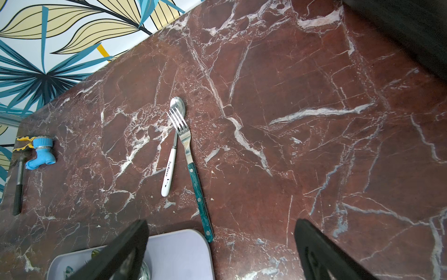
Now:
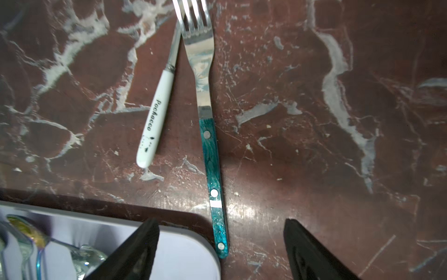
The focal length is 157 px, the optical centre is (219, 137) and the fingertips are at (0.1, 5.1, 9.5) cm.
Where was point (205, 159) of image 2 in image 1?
[192, 183]
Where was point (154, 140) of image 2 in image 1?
[169, 180]
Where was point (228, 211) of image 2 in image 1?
[210, 211]
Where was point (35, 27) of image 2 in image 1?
[119, 148]
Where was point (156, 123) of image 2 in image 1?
[169, 172]
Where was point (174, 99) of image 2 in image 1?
[177, 160]
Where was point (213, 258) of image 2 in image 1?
[205, 243]
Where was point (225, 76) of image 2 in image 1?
[197, 144]
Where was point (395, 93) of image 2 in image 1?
[262, 129]
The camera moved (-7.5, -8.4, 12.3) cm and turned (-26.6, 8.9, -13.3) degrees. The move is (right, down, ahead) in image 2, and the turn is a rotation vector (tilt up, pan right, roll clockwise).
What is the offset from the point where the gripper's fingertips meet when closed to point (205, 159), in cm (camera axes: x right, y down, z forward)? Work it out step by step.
In image 1: (192, 183)
Lens distortion: small, but non-square pixels can throw off triangulation
Depth by eye ≈ 12.9 cm
Right of the camera = (x − centre x) × depth ÷ focal length = (205 − 219) × 12.9 ÷ 157 = -1.2 cm
Down from the camera = (y − centre y) × depth ÷ focal length = (159 − 137) × 12.9 ÷ 157 = 1.8 cm
Offset = (right, down, depth) − fingertips = (-1.2, 1.8, 12.9) − (0.1, 5.1, 9.5) = (-1.3, -3.3, 3.4) cm
If I closed now, would that point be between the fingertips? no
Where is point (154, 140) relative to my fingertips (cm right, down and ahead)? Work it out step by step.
In image 1: (169, 180)
Lens distortion: small, but non-square pixels can throw off triangulation
Depth by eye ≈ 13.1 cm
Right of the camera = (x − centre x) × depth ÷ focal length = (154 − 219) × 13.1 ÷ 157 = -5.4 cm
Down from the camera = (y − centre y) × depth ÷ focal length = (140 − 137) × 13.1 ÷ 157 = 0.3 cm
Offset = (right, down, depth) − fingertips = (-5.4, 0.3, 13.1) − (0.1, 5.1, 9.5) = (-5.5, -4.8, 3.6) cm
If I closed now, would that point be between the fingertips? no
